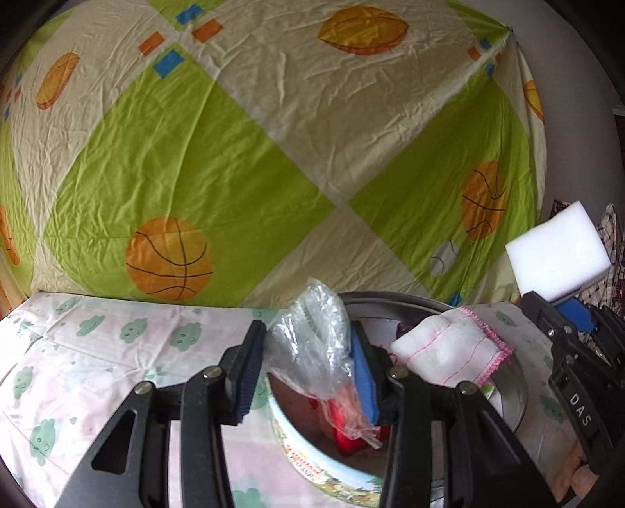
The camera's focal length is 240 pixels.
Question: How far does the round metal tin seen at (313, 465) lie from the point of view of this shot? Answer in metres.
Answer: 0.11 metres.

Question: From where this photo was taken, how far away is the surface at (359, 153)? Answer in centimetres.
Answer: 29 centimetres.

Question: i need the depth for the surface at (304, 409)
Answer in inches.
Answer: 6 inches.

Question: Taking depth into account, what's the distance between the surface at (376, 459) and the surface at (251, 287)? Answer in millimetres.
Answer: 293 millimetres.

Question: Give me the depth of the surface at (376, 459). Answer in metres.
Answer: 0.14 metres.

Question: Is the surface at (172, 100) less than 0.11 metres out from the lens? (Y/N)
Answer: N.

